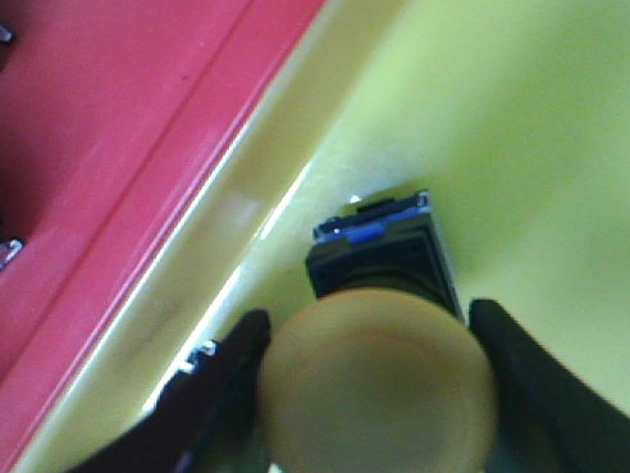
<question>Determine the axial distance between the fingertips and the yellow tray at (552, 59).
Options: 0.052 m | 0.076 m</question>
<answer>0.076 m</answer>
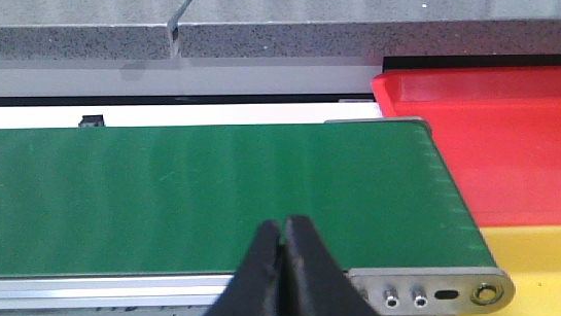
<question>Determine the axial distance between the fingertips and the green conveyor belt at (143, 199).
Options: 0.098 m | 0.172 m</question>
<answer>0.172 m</answer>
